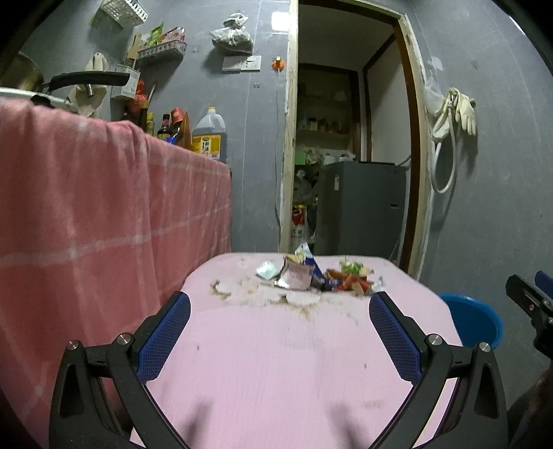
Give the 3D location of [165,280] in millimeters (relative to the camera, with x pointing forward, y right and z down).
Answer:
(323, -193, 82)

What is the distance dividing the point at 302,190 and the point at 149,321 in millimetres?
1851

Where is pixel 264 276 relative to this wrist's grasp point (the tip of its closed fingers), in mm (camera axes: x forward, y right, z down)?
(263, -25, 47)

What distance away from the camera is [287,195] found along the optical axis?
866 mm

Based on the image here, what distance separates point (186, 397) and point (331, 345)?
0.532 feet

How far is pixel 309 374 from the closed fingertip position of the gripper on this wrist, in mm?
117

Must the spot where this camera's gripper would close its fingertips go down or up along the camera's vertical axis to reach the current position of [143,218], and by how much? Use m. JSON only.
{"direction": "up", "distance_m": 0.052}

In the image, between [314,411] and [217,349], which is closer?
[314,411]

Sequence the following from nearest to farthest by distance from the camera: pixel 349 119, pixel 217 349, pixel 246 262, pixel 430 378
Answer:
1. pixel 430 378
2. pixel 217 349
3. pixel 246 262
4. pixel 349 119

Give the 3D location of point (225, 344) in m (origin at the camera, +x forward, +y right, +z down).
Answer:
(0.210, -0.058, 0.125)

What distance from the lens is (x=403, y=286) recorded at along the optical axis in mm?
349

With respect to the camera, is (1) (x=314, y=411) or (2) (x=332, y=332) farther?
(2) (x=332, y=332)

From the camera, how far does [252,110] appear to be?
0.773 metres

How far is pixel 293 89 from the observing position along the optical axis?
0.768 m

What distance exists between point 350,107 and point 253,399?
97.12 inches

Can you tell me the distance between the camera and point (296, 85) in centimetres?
77.3

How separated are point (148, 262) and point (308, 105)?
225.3cm

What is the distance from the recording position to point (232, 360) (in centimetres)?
18.9

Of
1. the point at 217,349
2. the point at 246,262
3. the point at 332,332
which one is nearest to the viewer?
the point at 217,349

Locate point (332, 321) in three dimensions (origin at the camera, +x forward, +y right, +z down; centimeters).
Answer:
(24.9, 7.0, 11.3)

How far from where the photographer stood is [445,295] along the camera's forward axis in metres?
0.453

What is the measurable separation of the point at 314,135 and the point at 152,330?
7.379 ft

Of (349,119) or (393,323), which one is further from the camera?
(349,119)

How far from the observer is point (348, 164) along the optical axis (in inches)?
46.35

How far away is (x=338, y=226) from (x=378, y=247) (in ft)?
1.087

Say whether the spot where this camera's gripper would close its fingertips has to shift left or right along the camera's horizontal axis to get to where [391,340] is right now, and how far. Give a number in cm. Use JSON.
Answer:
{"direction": "right", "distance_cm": 5.3}

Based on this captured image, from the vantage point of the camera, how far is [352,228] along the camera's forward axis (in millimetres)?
1261
